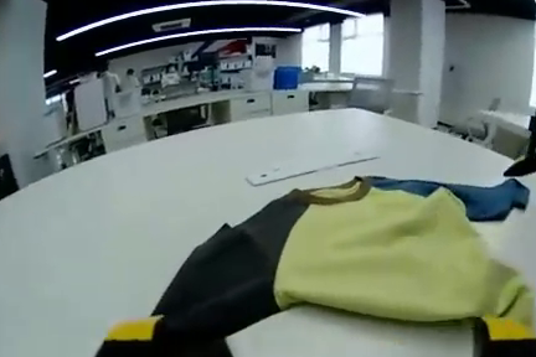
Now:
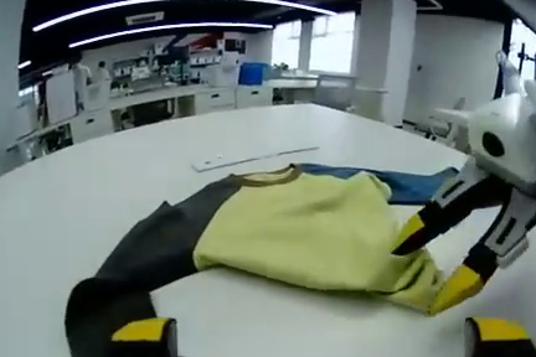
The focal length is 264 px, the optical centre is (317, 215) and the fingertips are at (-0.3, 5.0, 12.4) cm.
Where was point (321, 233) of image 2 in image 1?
[408, 258]
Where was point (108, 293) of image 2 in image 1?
[174, 339]
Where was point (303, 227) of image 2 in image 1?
[386, 252]
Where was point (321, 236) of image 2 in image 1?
[408, 261]
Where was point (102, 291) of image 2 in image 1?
[166, 337]
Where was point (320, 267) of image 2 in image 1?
[413, 298]
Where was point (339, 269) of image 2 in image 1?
[434, 299]
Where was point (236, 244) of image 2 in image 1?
[318, 276]
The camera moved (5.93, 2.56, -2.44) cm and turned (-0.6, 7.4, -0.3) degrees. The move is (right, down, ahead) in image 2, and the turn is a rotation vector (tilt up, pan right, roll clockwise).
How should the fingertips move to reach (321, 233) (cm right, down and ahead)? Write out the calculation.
In image 1: (408, 258)
Lens distortion: too large to triangulate
Depth ≈ 28.3 cm
Right of the camera = (x - centre x) · depth / focal length = (321 - 317) · 28.3 / 264 = 0.4 cm
Down from the camera = (y - centre y) · depth / focal length = (233 - 215) · 28.3 / 264 = 1.9 cm
From the fingertips = (right, down, depth) - fingertips = (0.4, 1.9, 28.3) - (-0.3, 5.0, 12.4) = (0.7, -3.1, 15.9) cm
Between the fingers? no
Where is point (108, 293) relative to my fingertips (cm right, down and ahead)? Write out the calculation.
In image 1: (174, 339)
Lens distortion: significant, but it mostly cancels in the depth
Without the rotation = (174, 339) rotated by (0.6, -7.4, 0.3) degrees = (126, 345)
Disparity in y = 345 - 293 = 52 px
Pixels from centre = 345 - 215 = 130 px
Depth = (focal length · move down - pixels from centre · move ahead) / disparity = (264 · 2.56 - 130 · (-2.44)) / 52 = (675.84 - (-317.2)) / 52 = 993.04 / 52 = 19.1 cm
Right of the camera ≈ -20.6 cm
Down from the camera ≈ 7.7 cm
From the fingertips = (right, down, depth) - fingertips = (-20.6, 7.7, 19.1) - (-0.3, 5.0, 12.4) = (-20.3, 2.7, 6.7) cm
Between the fingers? no
